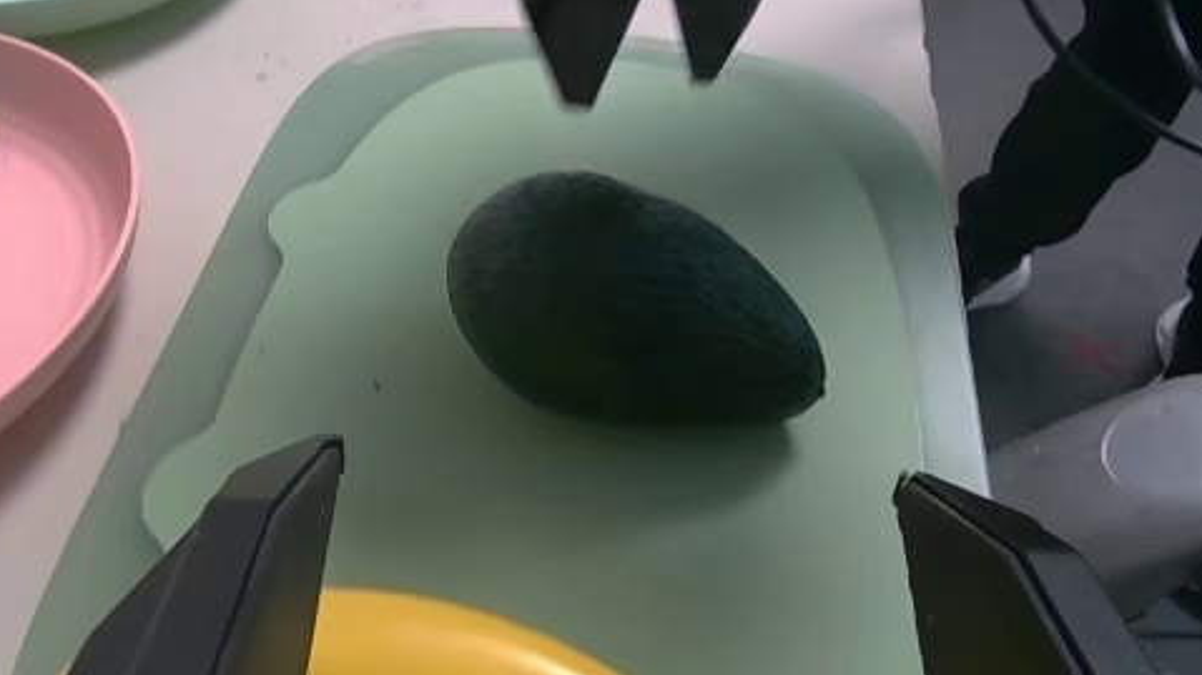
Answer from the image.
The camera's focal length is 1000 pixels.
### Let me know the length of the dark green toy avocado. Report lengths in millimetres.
85 mm

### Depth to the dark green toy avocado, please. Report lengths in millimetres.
234 mm

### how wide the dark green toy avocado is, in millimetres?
57 mm

